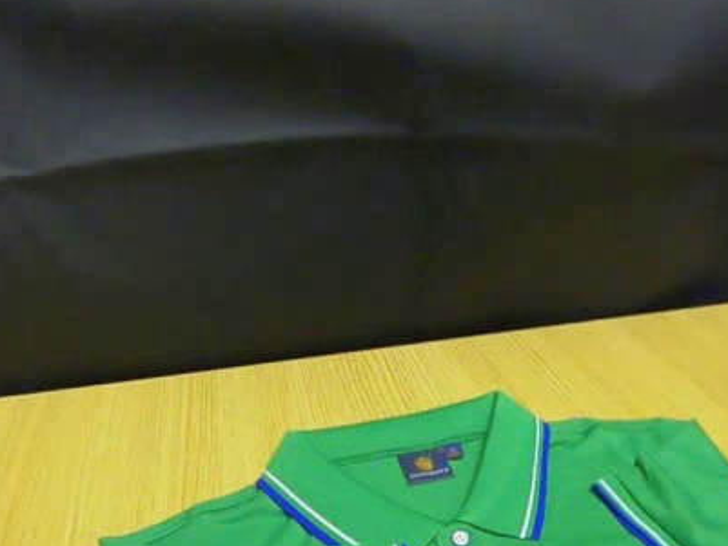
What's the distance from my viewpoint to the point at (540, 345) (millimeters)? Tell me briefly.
The point at (540, 345) is at a depth of 430 millimeters.

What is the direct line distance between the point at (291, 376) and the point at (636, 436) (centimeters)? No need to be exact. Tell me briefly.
Between the point at (291, 376) and the point at (636, 436), the distance is 23 centimeters.

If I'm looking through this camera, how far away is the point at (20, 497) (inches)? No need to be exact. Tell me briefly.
The camera is separated from the point at (20, 497) by 10 inches.

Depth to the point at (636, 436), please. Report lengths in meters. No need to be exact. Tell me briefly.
Measured from the camera, the point at (636, 436) is 0.30 meters away.

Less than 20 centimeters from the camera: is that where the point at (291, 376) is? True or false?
false

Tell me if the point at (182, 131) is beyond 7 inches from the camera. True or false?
true

